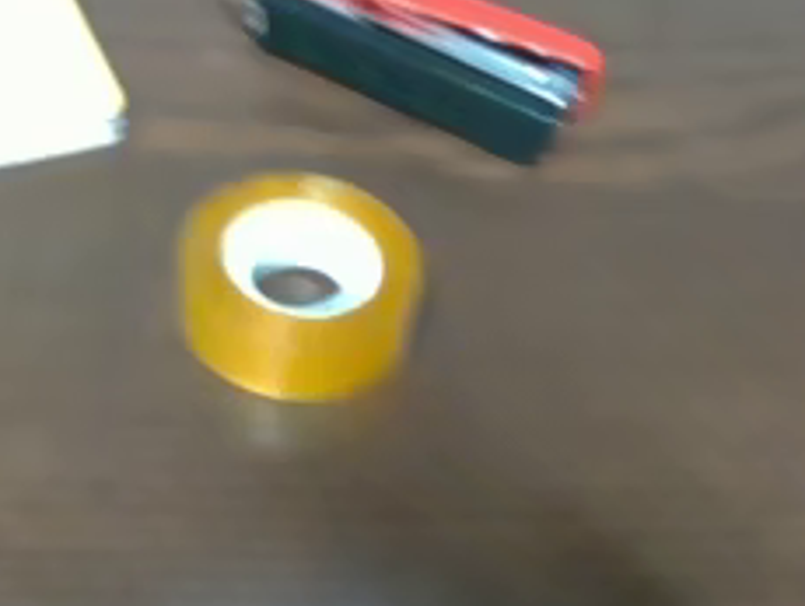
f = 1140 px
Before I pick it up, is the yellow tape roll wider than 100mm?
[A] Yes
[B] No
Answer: [B]
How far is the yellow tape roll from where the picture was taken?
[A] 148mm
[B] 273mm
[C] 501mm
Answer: [B]
